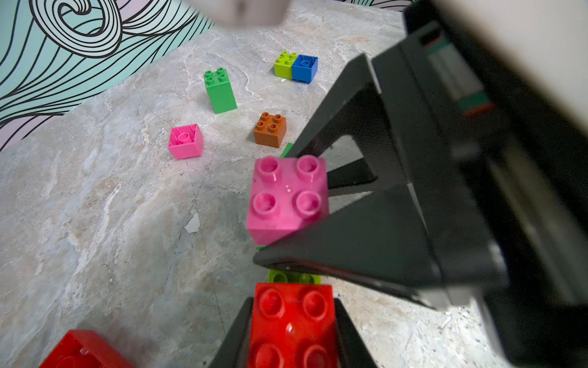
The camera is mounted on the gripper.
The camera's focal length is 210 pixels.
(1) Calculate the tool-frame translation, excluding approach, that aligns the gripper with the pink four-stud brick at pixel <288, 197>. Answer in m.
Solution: Left by 0.001 m, up by 0.049 m.
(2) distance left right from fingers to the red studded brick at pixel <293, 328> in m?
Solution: Right by 0.001 m.
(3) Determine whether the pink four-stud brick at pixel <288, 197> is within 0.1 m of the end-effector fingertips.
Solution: Yes.
